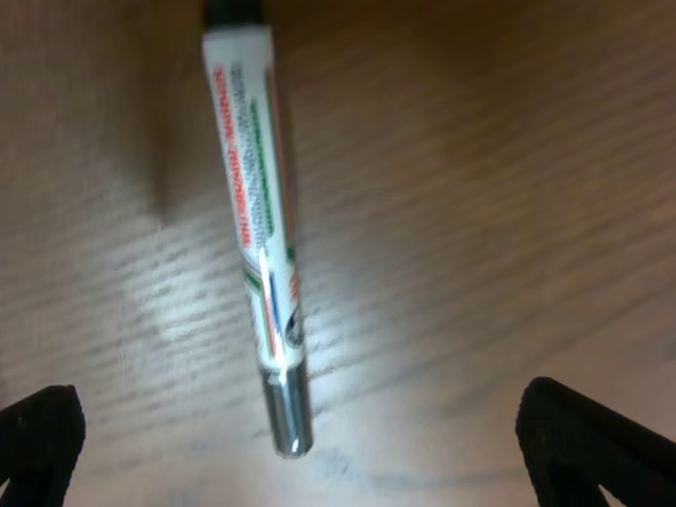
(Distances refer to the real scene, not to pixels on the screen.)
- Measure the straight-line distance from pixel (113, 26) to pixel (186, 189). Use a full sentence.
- The segment joining pixel (113, 26) and pixel (186, 189) has a length of 0.044m.
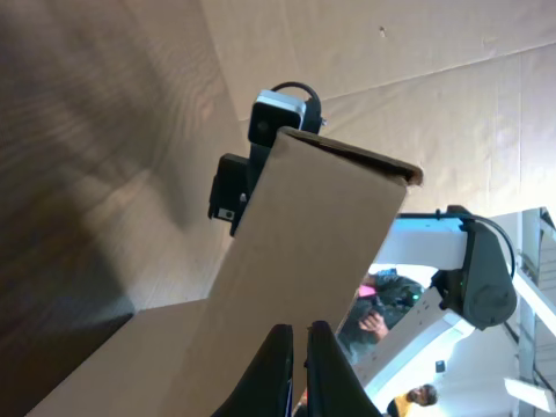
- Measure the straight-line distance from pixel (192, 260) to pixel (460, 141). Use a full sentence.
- The segment joining pixel (192, 260) and pixel (460, 141) has a length of 0.747m.
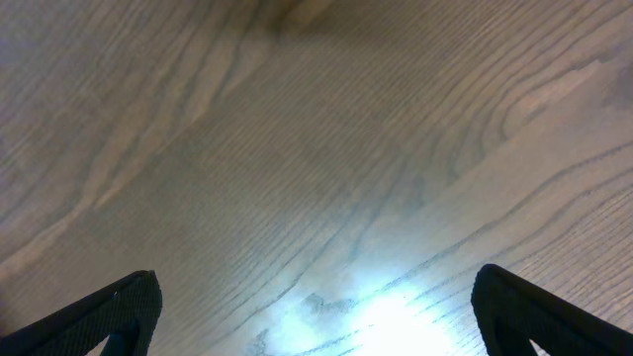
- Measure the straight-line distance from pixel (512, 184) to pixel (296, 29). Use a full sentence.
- The segment joining pixel (512, 184) and pixel (296, 29) has a length of 0.222m.
